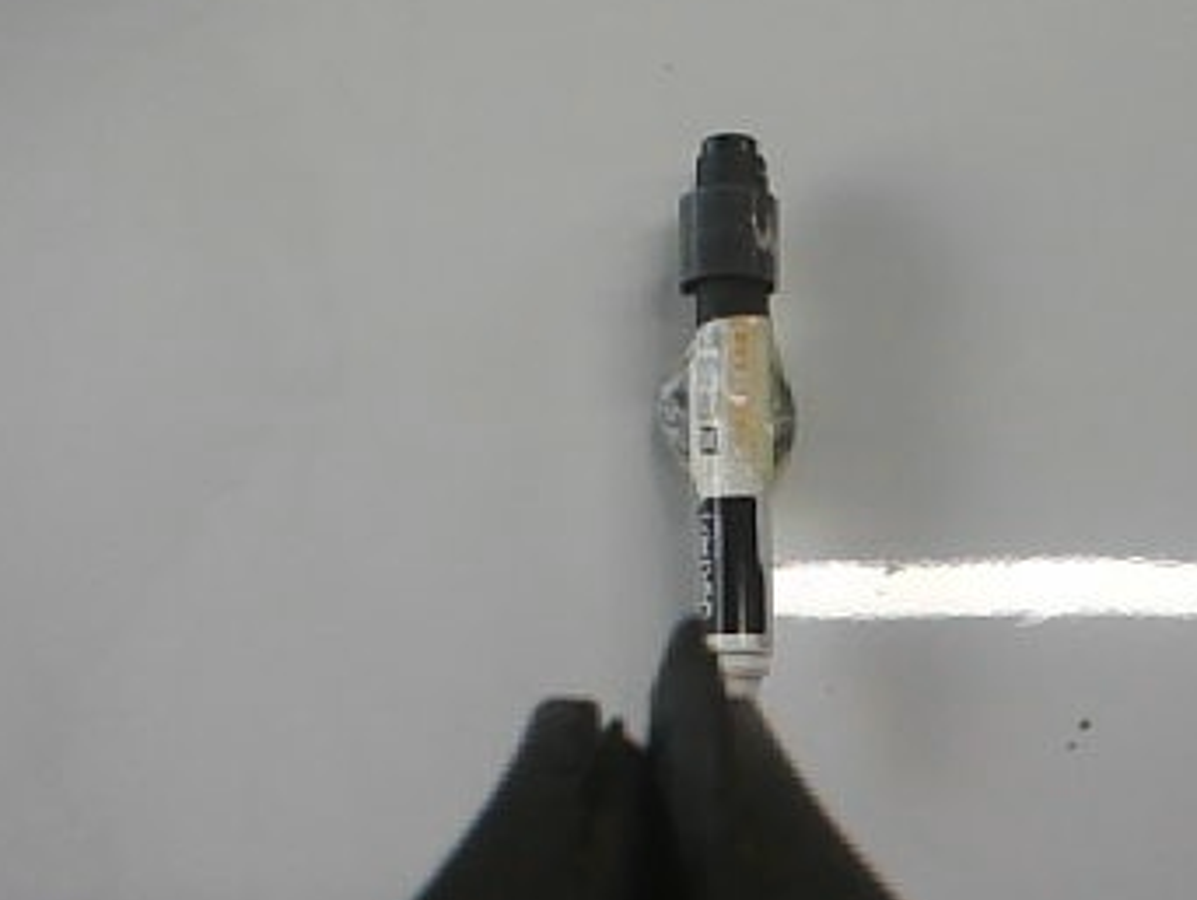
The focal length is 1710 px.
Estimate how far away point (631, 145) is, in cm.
39.2
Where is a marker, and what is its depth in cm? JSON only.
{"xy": [726, 404], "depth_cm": 35.5}
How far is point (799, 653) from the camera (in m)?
0.372
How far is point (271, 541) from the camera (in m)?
0.375
